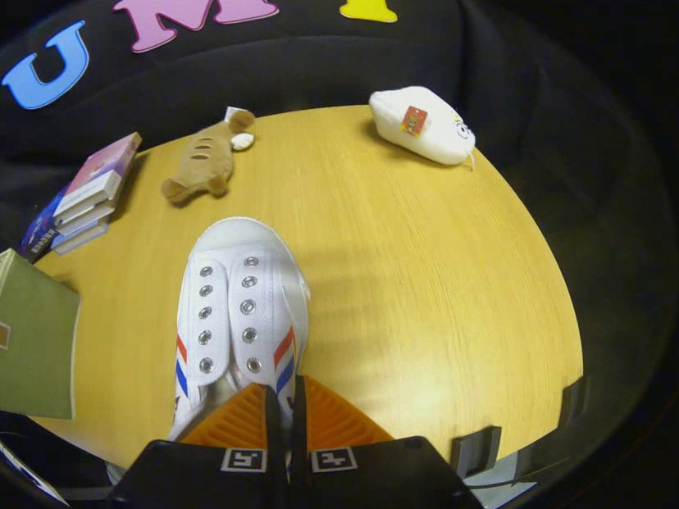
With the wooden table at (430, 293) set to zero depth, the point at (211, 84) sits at seven inches.
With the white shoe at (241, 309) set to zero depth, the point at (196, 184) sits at nine inches.
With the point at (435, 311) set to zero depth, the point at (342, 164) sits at five inches.
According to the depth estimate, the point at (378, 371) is ten inches from the camera.
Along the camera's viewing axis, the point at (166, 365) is ten inches out.
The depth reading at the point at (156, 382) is ten inches.
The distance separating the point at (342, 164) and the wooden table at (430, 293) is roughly eleven inches.
